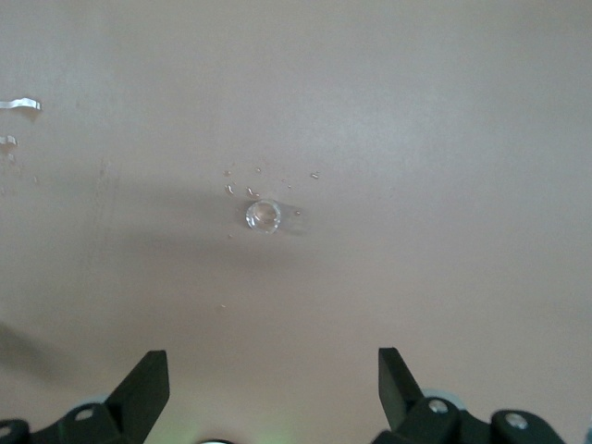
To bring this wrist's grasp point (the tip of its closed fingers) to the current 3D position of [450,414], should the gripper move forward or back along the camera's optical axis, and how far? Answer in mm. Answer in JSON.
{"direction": "back", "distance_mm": 64}

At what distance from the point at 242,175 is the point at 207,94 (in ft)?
0.463

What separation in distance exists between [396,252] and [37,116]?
64.9 centimetres

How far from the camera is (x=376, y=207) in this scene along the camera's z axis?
61.5cm

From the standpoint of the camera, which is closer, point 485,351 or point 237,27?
point 237,27

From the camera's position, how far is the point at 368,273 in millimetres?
636

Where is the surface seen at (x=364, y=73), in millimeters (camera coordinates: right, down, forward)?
(108, -242, 576)

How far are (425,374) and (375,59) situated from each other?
569 millimetres

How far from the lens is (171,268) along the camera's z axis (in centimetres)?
63.5

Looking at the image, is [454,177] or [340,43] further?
[454,177]

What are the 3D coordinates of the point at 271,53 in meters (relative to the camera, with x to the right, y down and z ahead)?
(-0.042, -0.272, 0.569)

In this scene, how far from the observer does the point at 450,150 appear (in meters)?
0.599

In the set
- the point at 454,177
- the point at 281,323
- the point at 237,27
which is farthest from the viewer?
the point at 281,323

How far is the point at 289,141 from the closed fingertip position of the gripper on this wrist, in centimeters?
47.4

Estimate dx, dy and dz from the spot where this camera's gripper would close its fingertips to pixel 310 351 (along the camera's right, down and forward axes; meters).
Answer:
(0.034, 0.177, 0.500)

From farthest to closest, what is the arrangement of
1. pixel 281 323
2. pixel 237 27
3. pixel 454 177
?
pixel 281 323
pixel 454 177
pixel 237 27

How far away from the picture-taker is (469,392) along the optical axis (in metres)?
0.678

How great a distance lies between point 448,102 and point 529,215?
9.62 inches

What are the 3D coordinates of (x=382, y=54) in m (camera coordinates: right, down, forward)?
(0.135, -0.272, 0.571)

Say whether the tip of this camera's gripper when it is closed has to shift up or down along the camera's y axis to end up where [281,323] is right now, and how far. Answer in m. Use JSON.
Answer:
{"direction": "down", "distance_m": 0.122}

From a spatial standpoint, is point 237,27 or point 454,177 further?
point 454,177

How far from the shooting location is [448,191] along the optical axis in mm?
611

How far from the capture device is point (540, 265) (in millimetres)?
633

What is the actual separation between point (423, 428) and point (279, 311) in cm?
56.8

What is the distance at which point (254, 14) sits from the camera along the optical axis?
0.559 meters

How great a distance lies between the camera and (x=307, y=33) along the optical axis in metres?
0.564

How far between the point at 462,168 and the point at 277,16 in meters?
0.393
